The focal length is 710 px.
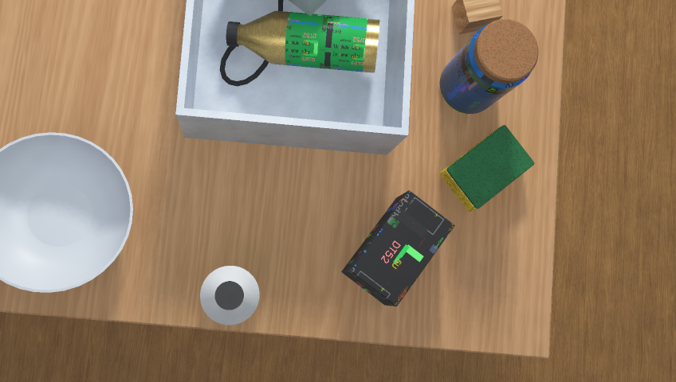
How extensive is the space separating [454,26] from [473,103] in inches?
5.20

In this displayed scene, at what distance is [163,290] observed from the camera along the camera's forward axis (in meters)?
0.869

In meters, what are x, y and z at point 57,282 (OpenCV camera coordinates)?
(-0.323, 0.105, 0.824)

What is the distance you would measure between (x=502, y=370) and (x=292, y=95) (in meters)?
0.966

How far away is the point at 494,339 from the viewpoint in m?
0.916

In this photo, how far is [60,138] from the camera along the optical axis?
83.5 centimetres

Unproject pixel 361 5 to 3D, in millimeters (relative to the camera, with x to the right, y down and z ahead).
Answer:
(31, -248, 950)

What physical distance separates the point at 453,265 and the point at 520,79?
253 millimetres

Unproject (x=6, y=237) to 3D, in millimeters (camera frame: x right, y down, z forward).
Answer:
(-390, 55, 840)

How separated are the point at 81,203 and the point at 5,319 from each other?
30.16 inches

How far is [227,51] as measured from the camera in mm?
911

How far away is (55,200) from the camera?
2.830 feet

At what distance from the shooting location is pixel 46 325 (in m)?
1.492

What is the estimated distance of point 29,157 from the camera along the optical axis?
846 mm

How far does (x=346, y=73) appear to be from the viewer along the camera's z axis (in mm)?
934

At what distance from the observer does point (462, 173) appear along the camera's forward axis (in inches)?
35.44

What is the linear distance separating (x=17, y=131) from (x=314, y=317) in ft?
1.408

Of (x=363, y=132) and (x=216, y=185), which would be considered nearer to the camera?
(x=363, y=132)

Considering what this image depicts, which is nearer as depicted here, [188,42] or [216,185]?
[188,42]

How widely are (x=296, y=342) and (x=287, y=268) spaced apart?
703 mm
